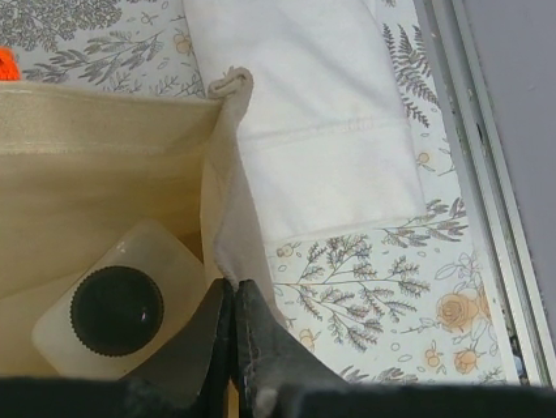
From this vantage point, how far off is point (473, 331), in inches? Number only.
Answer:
16.1
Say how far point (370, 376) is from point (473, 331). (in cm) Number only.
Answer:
9.1
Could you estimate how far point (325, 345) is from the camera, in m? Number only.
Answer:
0.387
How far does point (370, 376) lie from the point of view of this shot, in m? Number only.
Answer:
0.389
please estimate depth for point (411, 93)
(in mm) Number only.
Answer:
427
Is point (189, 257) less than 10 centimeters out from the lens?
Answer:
no
